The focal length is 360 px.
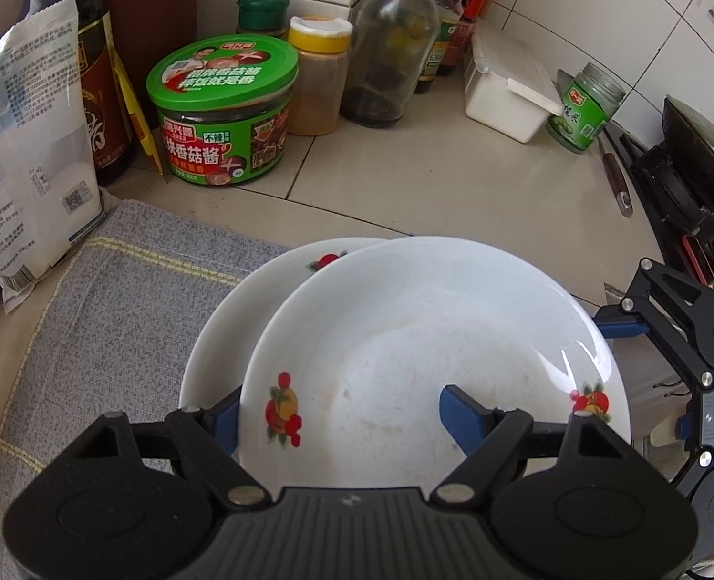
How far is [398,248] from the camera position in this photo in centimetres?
16.3

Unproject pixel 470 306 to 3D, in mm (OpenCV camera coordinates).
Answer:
(56, 8, 171)

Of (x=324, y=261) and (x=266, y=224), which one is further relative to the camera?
(x=266, y=224)

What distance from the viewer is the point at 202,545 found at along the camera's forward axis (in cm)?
4.2

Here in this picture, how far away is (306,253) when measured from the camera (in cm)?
17.2

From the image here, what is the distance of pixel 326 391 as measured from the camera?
147 mm

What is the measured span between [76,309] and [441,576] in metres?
0.222

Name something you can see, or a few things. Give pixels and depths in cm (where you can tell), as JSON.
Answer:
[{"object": "green-lid jar", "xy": [222, 115], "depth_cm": 17.9}, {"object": "grey cloth", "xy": [117, 296], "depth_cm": 17.6}, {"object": "tiled counter", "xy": [427, 186], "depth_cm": 28.0}, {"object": "top plate", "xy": [427, 320], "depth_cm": 16.8}, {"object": "white bag", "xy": [26, 143]}, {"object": "low plate", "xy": [241, 310], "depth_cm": 15.0}]

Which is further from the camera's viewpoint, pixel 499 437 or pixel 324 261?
pixel 324 261

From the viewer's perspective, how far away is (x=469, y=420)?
11.6 centimetres

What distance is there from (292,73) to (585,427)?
231 millimetres

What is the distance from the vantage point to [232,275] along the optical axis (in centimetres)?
19.9

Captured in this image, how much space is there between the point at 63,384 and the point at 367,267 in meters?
0.181

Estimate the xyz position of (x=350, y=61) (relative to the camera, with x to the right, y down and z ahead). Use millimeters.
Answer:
(-4, -190, 252)

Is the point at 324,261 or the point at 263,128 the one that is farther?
the point at 263,128

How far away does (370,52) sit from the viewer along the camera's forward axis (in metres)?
0.242

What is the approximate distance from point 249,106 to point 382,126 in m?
0.156

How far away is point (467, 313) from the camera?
171mm
